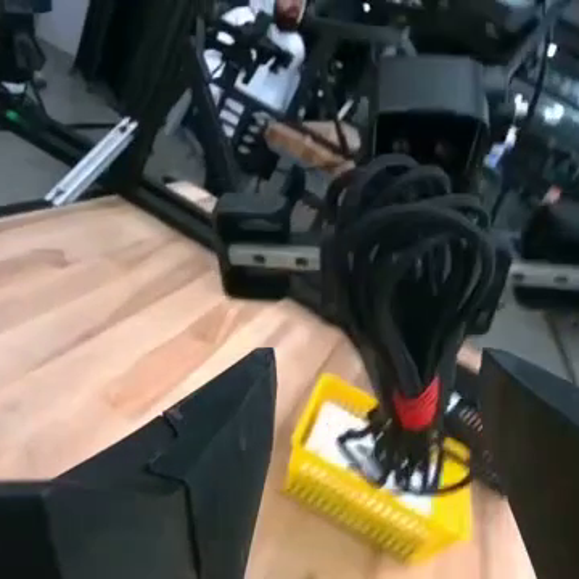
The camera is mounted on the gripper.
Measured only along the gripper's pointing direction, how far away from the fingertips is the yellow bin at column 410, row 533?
21 centimeters along the approach axis.
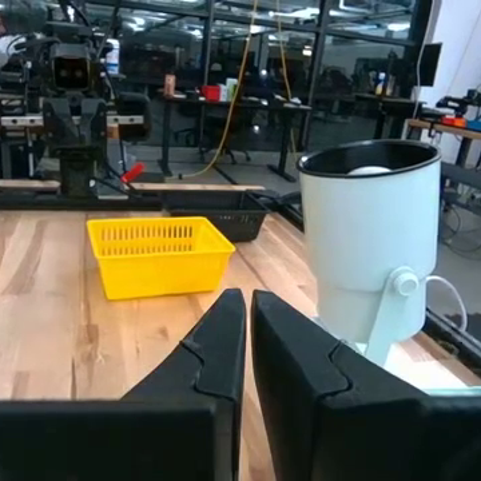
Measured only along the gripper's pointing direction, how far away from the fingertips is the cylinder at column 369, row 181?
20 centimeters along the approach axis.
